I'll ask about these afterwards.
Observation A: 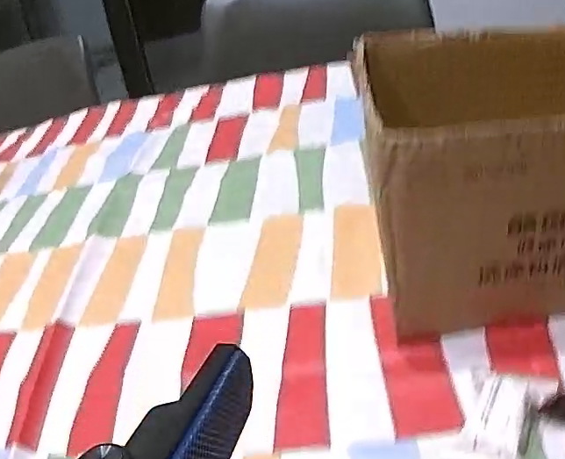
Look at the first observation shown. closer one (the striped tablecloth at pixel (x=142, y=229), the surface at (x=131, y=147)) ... the striped tablecloth at pixel (x=142, y=229)
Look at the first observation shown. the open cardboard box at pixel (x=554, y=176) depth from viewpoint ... 24.9cm
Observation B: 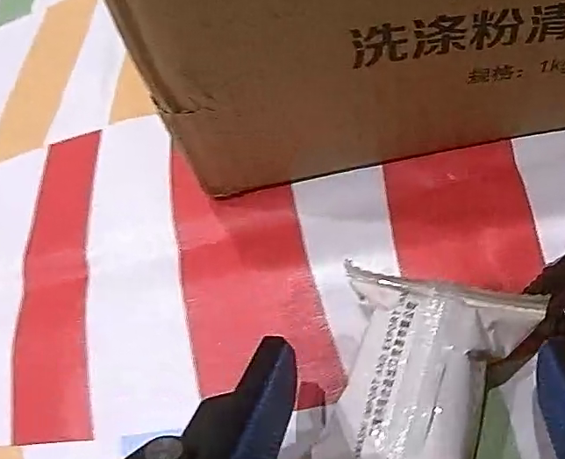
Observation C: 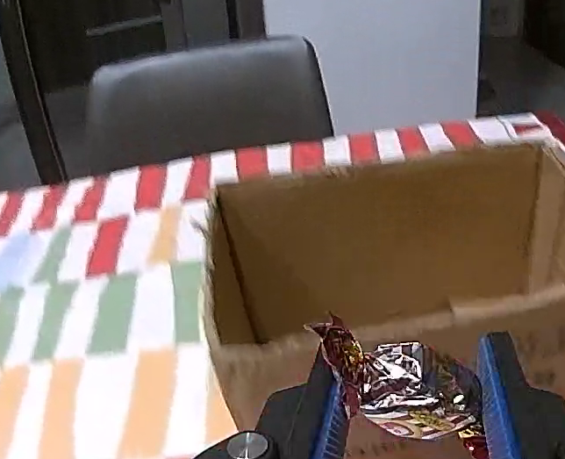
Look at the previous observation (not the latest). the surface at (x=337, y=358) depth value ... 14.7cm
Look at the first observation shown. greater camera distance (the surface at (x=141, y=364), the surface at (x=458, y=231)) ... the surface at (x=141, y=364)
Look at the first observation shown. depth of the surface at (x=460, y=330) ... 33.1cm
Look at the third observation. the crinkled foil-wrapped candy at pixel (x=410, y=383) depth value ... 10.7cm
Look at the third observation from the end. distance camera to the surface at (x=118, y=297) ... 44.3cm
